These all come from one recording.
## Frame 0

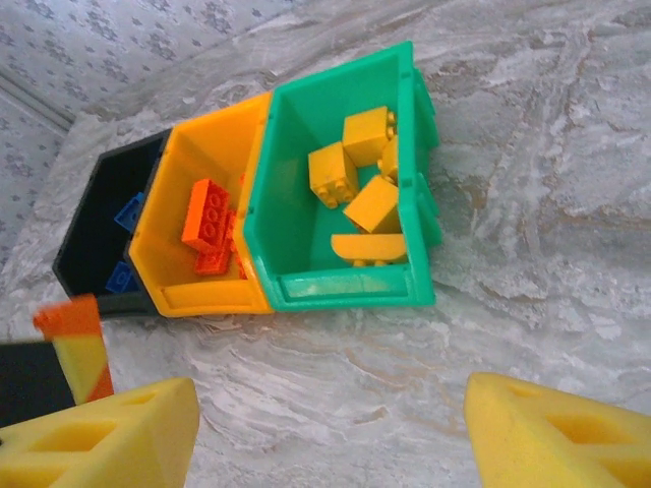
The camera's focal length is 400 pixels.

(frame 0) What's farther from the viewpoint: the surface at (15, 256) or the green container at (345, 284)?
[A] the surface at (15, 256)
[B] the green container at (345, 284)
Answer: [A]
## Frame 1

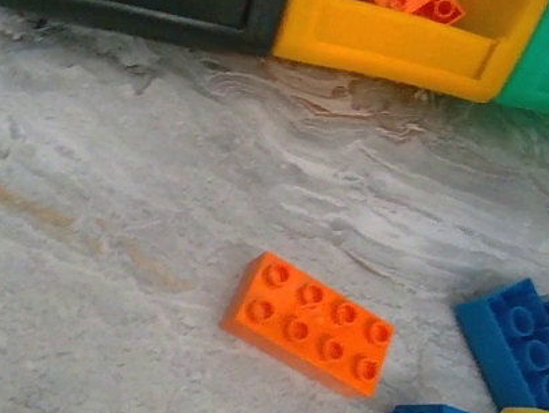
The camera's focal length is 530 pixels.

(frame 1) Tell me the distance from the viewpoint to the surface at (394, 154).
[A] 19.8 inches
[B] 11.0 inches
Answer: [B]
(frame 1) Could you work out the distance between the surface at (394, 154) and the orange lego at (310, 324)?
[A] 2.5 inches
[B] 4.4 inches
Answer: [B]
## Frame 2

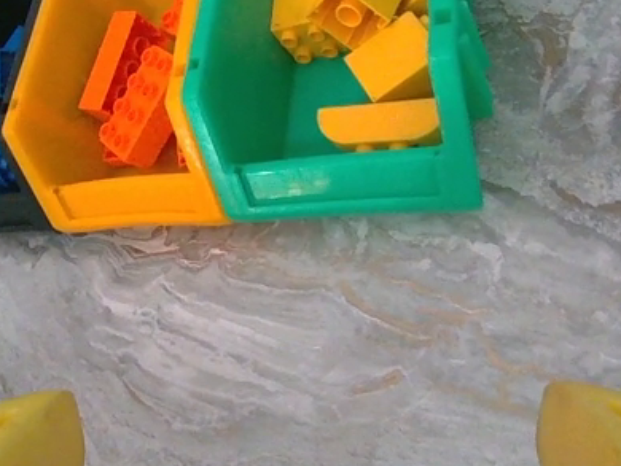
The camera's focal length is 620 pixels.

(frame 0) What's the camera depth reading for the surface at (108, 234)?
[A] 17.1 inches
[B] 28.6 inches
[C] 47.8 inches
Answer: [A]
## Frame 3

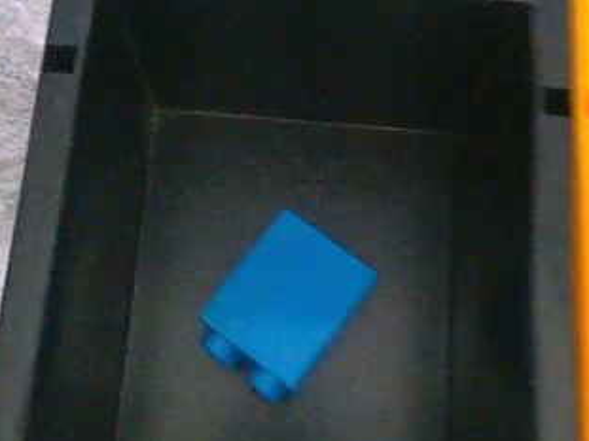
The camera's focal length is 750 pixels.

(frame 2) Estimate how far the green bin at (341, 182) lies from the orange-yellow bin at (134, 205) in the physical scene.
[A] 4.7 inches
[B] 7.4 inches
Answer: [A]
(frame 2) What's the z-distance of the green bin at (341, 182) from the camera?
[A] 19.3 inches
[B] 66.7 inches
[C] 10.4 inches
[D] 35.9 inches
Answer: [C]
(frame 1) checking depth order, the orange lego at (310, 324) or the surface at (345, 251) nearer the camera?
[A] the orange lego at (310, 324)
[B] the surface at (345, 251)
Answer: [A]
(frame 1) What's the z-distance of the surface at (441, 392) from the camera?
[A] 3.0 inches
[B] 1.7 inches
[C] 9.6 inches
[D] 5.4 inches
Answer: [C]
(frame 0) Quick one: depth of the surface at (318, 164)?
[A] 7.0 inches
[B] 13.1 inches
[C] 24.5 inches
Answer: [B]
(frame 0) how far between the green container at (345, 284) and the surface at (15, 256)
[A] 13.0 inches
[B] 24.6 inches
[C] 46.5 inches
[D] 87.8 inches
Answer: [B]
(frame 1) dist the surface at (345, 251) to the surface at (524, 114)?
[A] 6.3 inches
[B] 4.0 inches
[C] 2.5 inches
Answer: [A]
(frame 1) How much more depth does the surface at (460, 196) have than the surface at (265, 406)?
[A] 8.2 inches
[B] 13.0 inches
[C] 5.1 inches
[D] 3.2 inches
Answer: [D]
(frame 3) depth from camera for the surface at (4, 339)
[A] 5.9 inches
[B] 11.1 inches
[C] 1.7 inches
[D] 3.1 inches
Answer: [A]
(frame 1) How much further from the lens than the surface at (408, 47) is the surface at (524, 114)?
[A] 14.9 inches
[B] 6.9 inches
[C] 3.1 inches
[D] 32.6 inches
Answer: [C]
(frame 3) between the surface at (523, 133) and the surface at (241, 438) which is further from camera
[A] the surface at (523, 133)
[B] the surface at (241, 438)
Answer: [B]
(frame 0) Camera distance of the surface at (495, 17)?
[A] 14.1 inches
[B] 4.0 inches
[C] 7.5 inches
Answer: [A]
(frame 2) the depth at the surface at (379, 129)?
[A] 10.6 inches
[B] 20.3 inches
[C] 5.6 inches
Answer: [A]
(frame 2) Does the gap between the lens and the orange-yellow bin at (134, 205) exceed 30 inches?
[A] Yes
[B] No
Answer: [B]
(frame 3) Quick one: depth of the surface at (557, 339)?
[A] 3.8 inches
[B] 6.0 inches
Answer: [B]
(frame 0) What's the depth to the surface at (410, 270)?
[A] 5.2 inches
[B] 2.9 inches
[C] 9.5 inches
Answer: [C]
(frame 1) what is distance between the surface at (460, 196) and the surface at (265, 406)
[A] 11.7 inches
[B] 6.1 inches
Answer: [B]
